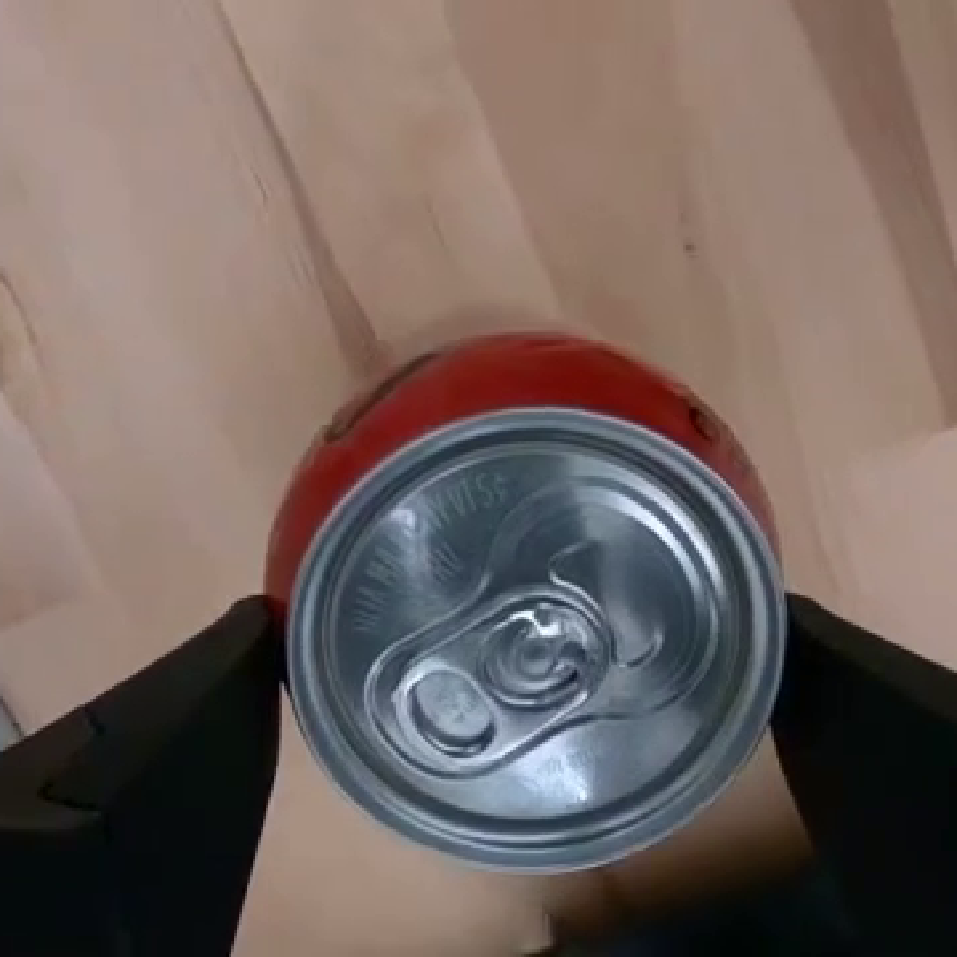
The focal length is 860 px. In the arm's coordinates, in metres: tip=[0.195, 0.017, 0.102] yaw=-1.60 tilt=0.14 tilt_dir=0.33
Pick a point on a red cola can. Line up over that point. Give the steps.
Red cola can: at (527, 626)
Going straight down, the gripper lands at: (539, 630)
Offset right in the picture: about -0.002 m
Offset up in the picture: about 0.006 m
Picture right, in the arm's axes = (cos(yaw), sin(yaw)) = (cos(-1.60), sin(-1.60)) = (-0.029, -1.000)
Picture up, in the arm's axes = (-sin(yaw), cos(yaw)) = (1.000, -0.029)
Move = offset right * picture right + offset up * picture up = -0.002 * (-0.029, -1.000) + 0.006 * (1.000, -0.029) = (0.006, 0.002) m
Target = tip + move = (0.195, 0.017) + (0.006, 0.002) = (0.201, 0.019) m
Distance to move = sqrt(0.006^2 + 0.002^2) = 0.006 m
Lined up already (within 0.02 m)? 0.006 < 0.02, so yes
